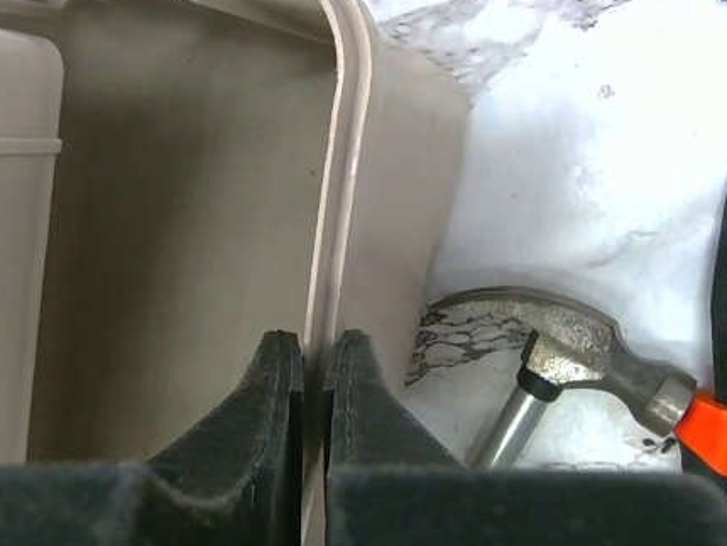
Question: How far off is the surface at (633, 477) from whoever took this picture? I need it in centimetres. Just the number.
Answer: 3.4

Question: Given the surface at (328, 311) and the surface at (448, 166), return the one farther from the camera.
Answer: surface at (448, 166)

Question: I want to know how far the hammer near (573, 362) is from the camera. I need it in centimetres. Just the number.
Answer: 20.4

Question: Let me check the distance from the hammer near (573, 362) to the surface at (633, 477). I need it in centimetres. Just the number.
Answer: 17.9

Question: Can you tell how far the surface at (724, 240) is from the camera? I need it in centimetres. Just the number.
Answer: 18.9

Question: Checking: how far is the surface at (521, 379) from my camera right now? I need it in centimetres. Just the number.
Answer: 21.7

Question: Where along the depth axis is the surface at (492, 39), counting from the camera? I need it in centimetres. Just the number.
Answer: 21.4

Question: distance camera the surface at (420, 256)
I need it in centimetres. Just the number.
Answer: 21.3

